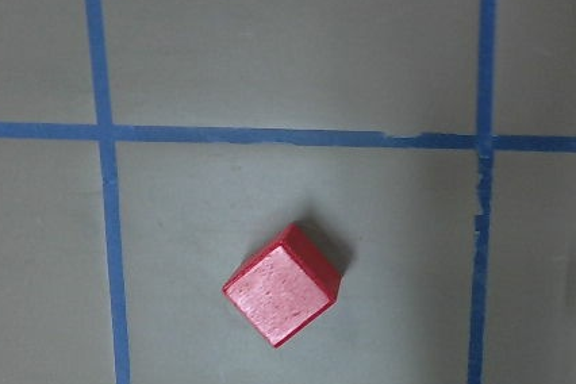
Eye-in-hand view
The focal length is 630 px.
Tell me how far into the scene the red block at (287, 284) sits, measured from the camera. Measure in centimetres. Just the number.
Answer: 37
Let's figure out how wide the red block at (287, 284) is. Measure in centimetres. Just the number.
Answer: 6
